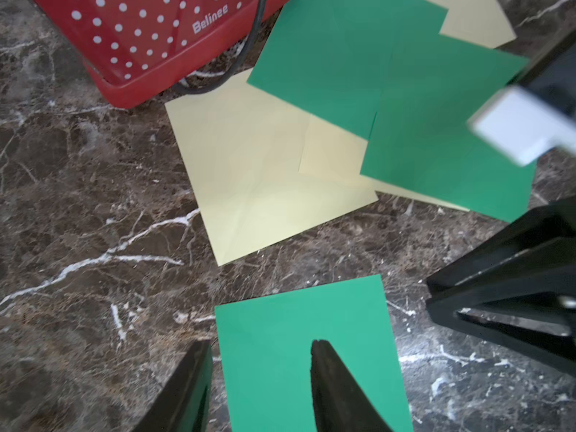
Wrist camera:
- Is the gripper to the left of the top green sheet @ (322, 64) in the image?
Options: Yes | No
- Yes
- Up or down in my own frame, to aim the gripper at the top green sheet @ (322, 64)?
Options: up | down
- up
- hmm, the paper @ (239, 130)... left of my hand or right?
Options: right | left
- left
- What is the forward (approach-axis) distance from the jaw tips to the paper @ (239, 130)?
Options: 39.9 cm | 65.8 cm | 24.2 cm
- 24.2 cm
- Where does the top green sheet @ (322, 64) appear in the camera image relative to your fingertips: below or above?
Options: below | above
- above
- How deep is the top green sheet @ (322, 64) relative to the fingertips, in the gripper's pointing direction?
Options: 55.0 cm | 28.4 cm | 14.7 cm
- 28.4 cm
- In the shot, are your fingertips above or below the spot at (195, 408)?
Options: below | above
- above
